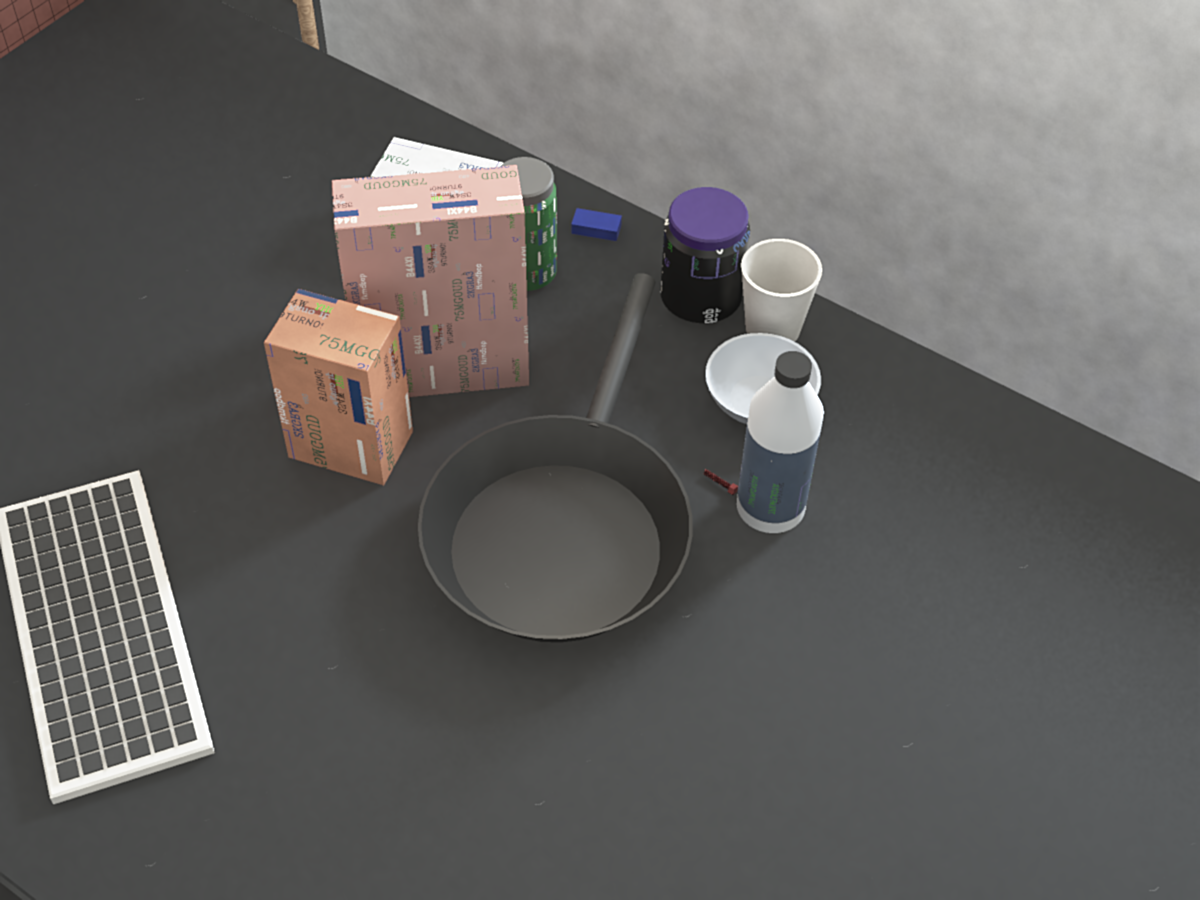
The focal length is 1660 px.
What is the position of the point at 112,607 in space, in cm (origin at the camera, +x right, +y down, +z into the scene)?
(-41.7, 13.5, 141.9)

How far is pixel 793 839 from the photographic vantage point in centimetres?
131.5

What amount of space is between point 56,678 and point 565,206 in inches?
28.31

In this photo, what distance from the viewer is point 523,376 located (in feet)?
5.21

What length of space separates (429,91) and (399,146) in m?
0.69

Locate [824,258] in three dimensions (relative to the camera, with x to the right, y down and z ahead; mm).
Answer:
(285, -243, 2107)

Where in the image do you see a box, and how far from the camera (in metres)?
(340, 385), 1.427 metres

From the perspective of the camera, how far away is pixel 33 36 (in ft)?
6.29

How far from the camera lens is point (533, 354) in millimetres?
1627

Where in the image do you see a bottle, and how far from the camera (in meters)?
(780, 447), 1.401 meters

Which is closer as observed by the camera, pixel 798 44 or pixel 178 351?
pixel 178 351

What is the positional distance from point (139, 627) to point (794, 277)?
0.70 m

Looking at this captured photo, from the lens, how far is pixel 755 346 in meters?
1.60

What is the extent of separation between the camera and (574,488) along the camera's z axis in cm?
152.1

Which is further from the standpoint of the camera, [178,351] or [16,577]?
[178,351]

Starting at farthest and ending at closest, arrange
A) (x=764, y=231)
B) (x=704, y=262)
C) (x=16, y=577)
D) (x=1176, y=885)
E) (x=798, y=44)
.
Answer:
1. (x=764, y=231)
2. (x=798, y=44)
3. (x=704, y=262)
4. (x=16, y=577)
5. (x=1176, y=885)

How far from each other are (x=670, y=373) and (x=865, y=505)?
0.771ft

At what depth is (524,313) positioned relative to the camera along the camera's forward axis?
1.52 metres

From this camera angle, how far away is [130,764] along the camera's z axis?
1.33 metres
